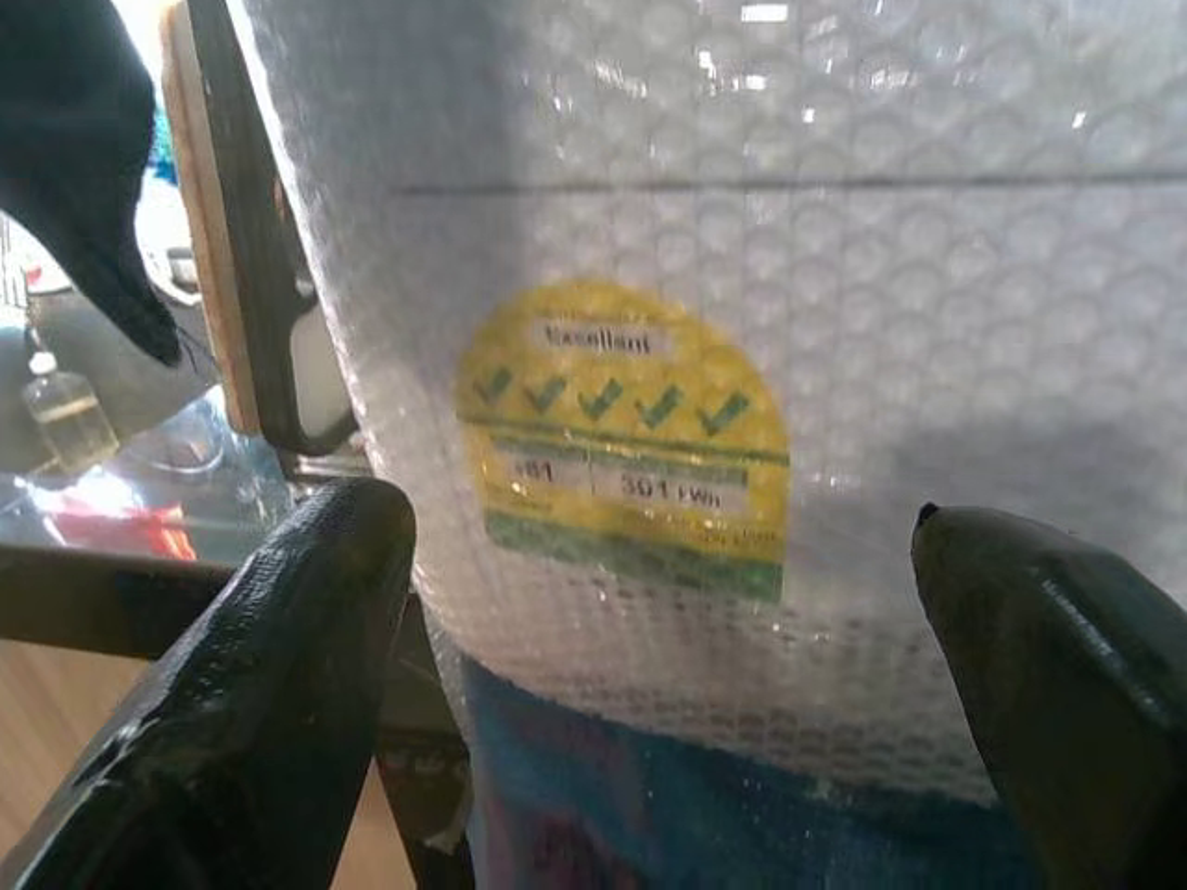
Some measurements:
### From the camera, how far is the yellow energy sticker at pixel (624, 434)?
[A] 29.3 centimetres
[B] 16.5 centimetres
[B]

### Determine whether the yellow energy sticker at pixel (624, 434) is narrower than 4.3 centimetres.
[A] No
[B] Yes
[A]

